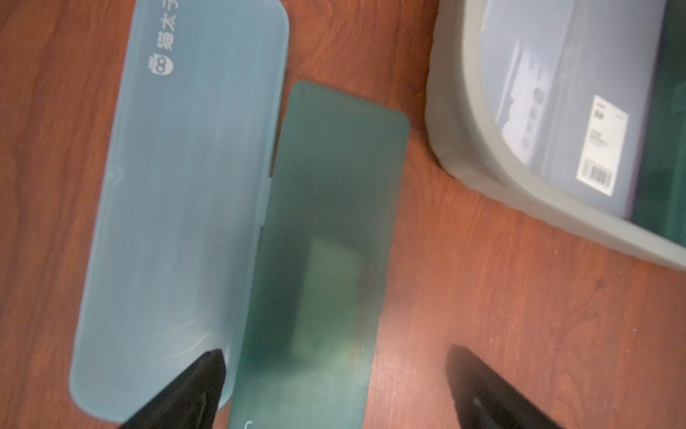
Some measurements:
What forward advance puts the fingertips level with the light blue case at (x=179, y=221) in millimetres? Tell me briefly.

45 mm along the approach axis.

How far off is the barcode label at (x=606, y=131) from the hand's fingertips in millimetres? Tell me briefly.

It's 215 mm.

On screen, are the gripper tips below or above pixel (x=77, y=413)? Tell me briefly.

In the photo, the gripper tips are above pixel (x=77, y=413).

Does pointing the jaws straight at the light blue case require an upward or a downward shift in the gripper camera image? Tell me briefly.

Go up.

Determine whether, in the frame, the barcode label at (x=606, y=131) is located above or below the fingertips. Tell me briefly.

In the frame, the barcode label at (x=606, y=131) is above the fingertips.

